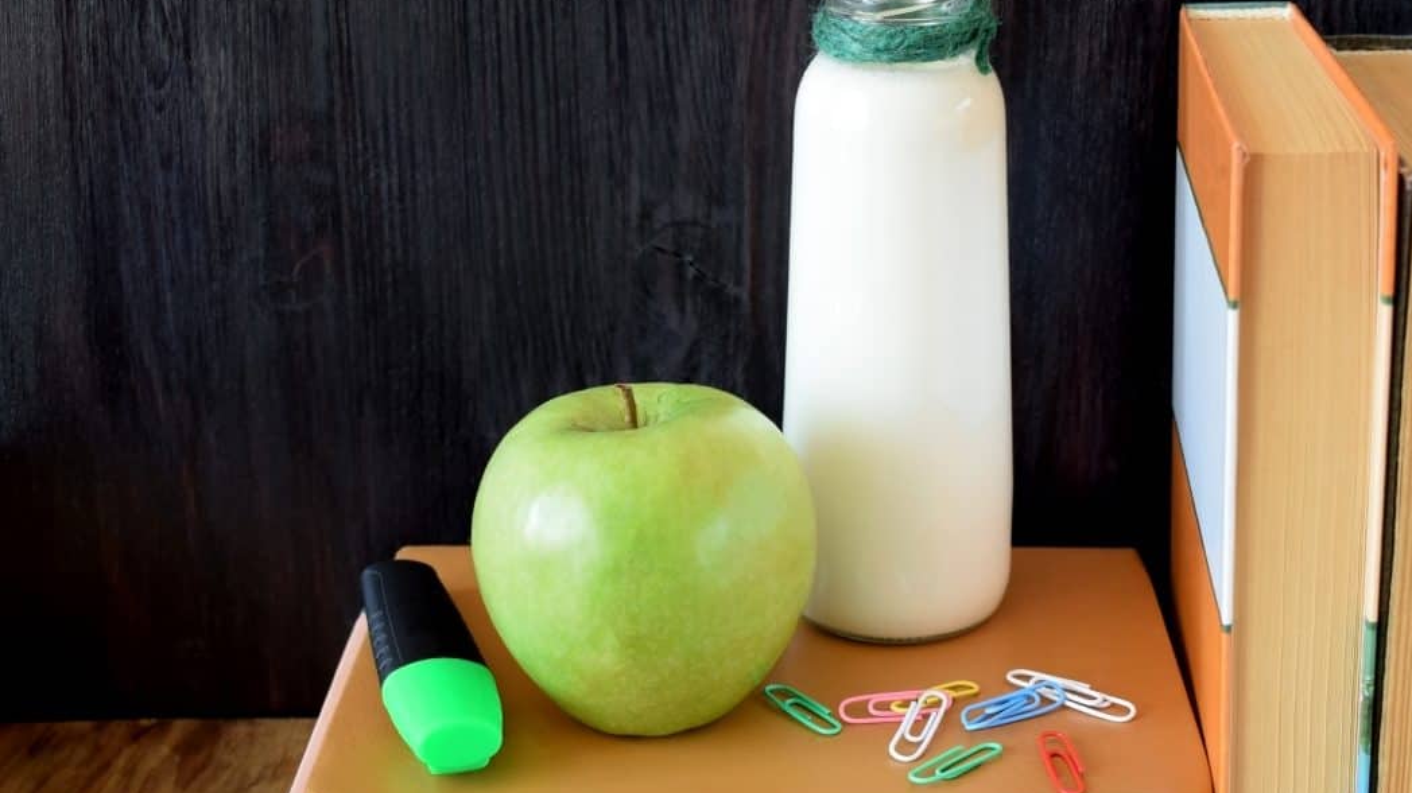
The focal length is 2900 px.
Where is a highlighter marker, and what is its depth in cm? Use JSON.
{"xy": [430, 668], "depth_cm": 65.1}
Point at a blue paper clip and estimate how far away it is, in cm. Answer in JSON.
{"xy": [1012, 707], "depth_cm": 66.1}
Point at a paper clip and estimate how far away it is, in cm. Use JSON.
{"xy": [1077, 695], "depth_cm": 66.9}
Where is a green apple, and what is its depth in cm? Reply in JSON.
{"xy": [644, 552], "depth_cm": 62.2}
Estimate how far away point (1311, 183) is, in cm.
58.7
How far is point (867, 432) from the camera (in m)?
0.68
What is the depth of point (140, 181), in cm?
72.6
